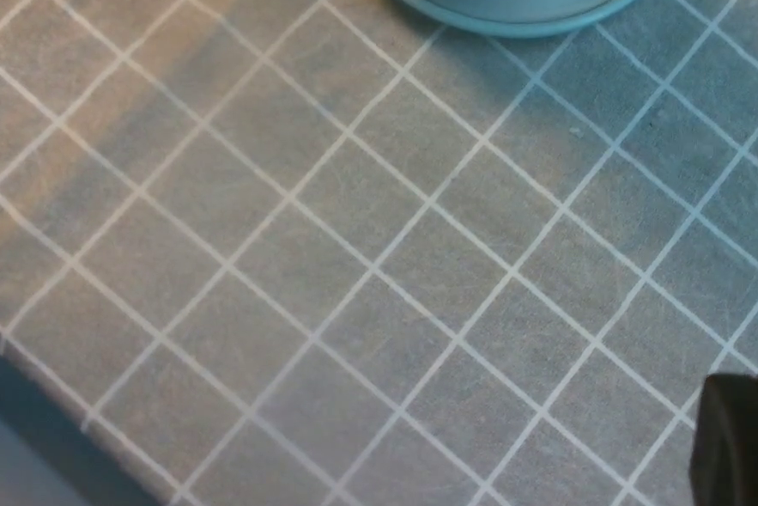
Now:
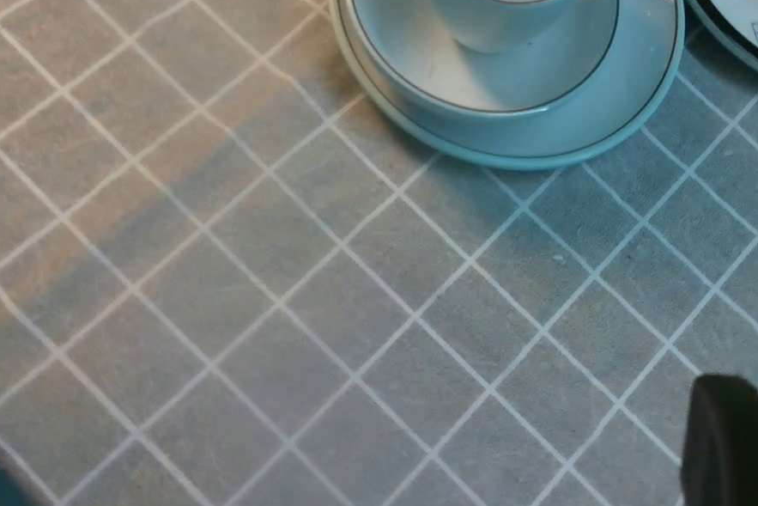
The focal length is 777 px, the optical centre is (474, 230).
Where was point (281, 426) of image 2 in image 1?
[303, 321]
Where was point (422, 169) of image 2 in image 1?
[426, 45]
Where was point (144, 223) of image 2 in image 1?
[142, 123]
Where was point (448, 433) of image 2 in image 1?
[472, 317]
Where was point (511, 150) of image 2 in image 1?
[519, 17]
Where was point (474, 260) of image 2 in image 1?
[487, 139]
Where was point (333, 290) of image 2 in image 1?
[343, 180]
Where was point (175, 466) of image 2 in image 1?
[203, 365]
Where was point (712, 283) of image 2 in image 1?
[740, 145]
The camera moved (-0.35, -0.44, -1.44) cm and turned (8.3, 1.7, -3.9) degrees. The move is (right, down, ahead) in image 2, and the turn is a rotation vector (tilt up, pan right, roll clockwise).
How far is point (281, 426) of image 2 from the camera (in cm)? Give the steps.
Match in image 1: (303, 321)
Lens distortion: small
Without the rotation = (303, 321) rotated by (-8.3, -1.7, 3.9) degrees = (264, 426)
Parallax in x = 264 - 281 = -17 px
Pixels from centre = 264 - 474 = -210 px
Depth = (focal length * move right - pixels from centre * move ahead) / parallax = (777 * (-0.35) - (-210) * (-1.44)) / (-17) = (-271.95 - 302.4) / (-17) = -574.35 / (-17) = 33.8 cm
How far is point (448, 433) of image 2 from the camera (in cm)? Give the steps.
Match in image 1: (472, 317)
Lens distortion: small
Without the rotation = (472, 317) rotated by (-8.3, -1.7, 3.9) degrees = (439, 433)
Parallax in x = 439 - 448 = -9 px, too small to triangulate
Depth by eye ~ 35.3 cm
